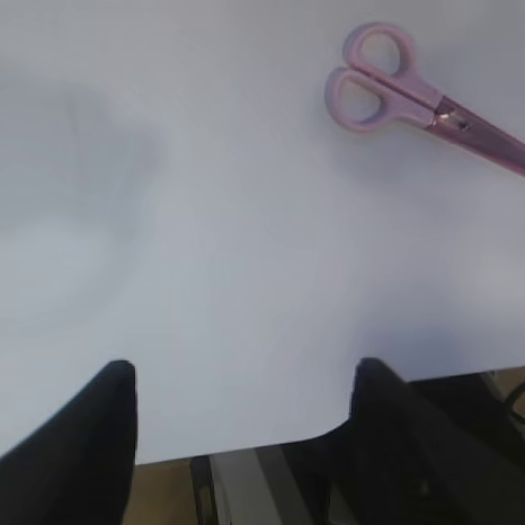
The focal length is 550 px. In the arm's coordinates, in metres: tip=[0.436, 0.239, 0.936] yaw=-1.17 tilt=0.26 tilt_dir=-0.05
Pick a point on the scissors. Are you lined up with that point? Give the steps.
Scissors: at (409, 100)
Where the gripper would land: (202, 277)
Offset right in the picture ≈ 0.105 m
Offset up in the picture ≈ 0.090 m
Picture right, in the arm's axes = (cos(yaw), sin(yaw)) = (cos(-1.17), sin(-1.17)) = (0.390, -0.921)
Picture up, in the arm's axes = (-sin(yaw), cos(yaw)) = (0.921, 0.390)
Move = offset right × picture right + offset up × picture up = 0.105 × (0.390, -0.921) + 0.090 × (0.921, 0.390) = (0.124, -0.062) m
Target = tip + move = (0.436, 0.239) + (0.124, -0.062) = (0.560, 0.177) m
Length of the move = √(0.124² + (-0.062)²) = 0.139 m
Lined up (within 0.02 m)? 0.139 ≥ 0.02, so no
